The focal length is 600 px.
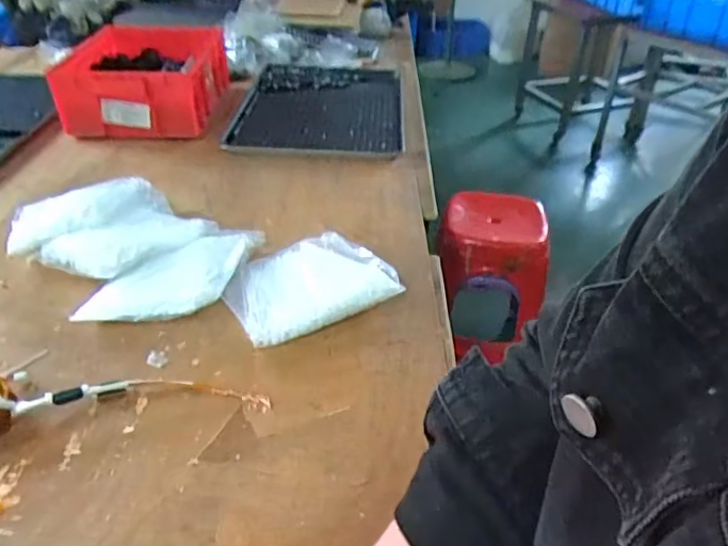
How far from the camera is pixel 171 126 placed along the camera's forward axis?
4.354 feet

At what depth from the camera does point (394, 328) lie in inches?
32.60

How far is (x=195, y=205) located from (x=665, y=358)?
3.250ft

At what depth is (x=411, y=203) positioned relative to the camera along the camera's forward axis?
1.13m

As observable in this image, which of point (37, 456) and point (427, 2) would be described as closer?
point (37, 456)

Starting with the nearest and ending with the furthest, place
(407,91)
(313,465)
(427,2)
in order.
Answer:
(313,465)
(407,91)
(427,2)

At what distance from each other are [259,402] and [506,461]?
0.45 m

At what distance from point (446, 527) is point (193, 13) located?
2.16 metres

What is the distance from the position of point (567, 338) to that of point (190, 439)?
550mm

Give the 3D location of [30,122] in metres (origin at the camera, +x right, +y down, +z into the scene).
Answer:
(-0.735, -0.333, 1.372)

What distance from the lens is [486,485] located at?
0.31 metres

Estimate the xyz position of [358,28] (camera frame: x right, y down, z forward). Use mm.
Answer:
(-17, -836, 2042)

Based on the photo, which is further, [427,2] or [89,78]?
[427,2]

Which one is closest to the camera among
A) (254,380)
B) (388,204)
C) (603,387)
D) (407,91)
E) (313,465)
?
(603,387)

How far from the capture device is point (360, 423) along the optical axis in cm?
69.5

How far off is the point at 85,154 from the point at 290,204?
497 mm

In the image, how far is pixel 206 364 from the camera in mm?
778

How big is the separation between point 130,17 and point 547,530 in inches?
81.37

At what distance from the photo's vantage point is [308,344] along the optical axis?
799 mm

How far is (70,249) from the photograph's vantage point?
916 millimetres

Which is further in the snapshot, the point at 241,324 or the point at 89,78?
the point at 89,78

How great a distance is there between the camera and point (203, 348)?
2.631ft

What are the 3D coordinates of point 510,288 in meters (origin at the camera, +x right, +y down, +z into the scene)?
(0.388, 0.041, 1.558)
